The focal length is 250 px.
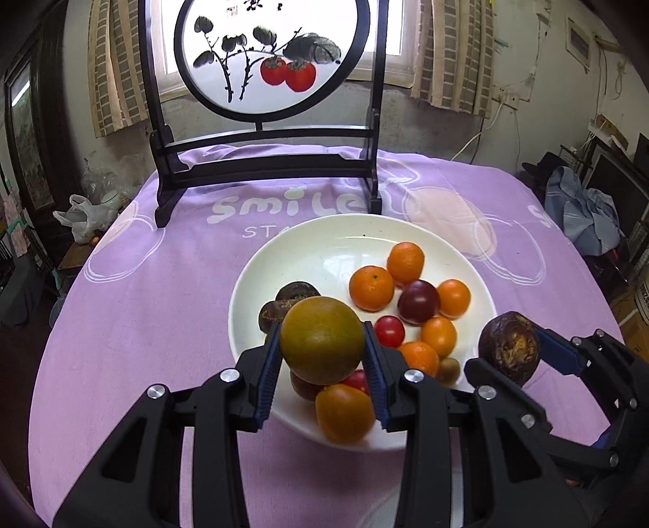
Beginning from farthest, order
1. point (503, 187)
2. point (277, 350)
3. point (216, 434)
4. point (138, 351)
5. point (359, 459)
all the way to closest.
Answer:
point (503, 187) → point (138, 351) → point (359, 459) → point (277, 350) → point (216, 434)

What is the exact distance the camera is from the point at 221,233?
315 millimetres

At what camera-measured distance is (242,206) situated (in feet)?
1.178

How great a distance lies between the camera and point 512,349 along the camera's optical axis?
0.095m

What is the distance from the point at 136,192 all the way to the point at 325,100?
94.7 cm

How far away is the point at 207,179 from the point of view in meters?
0.376

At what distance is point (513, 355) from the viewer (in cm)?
9.3

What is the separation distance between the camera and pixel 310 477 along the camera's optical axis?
141 millimetres

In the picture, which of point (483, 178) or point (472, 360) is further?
point (483, 178)

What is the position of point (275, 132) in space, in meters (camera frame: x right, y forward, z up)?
(-0.067, 0.326, 0.200)

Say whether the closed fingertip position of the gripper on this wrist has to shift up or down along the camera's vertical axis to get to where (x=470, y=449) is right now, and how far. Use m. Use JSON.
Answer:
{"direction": "down", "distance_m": 0.022}

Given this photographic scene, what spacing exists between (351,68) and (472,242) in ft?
0.942

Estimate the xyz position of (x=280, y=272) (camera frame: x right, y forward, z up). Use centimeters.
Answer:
(-4.4, 26.5, -0.5)

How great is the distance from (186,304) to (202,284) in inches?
1.20

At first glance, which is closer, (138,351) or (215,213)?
(138,351)

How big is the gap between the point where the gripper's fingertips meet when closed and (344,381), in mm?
63

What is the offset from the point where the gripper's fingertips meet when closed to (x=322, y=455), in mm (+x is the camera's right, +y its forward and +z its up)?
(1, 24, -111)

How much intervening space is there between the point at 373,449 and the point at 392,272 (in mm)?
166

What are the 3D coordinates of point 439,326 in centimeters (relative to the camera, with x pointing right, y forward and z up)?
(10.0, 19.2, -5.0)

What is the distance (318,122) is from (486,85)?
0.690 metres

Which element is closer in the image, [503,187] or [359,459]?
[359,459]

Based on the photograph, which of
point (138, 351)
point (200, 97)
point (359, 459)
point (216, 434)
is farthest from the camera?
point (200, 97)

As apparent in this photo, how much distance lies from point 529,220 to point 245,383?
52.8 cm

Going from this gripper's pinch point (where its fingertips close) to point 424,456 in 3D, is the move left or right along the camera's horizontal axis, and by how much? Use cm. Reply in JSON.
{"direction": "right", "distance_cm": 2.6}

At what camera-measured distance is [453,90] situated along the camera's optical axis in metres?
0.586

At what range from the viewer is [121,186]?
90.2 centimetres

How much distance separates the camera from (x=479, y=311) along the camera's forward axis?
21.7cm
